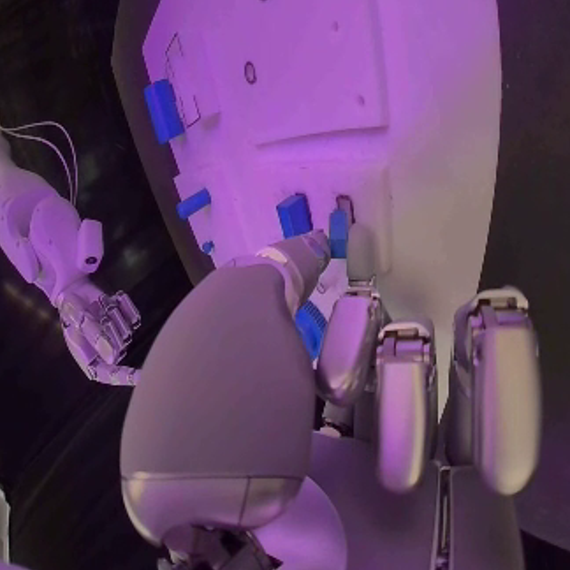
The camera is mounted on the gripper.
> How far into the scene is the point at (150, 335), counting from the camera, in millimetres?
1086 millimetres, roughly.
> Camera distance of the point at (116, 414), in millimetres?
It's roughly 742 millimetres from the lens.
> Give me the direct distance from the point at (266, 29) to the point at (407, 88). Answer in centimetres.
Looks like 8.9 centimetres.
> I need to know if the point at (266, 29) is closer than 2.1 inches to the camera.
No.
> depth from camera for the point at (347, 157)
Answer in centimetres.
The depth is 12.6 centimetres.
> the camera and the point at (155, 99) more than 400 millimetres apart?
No.
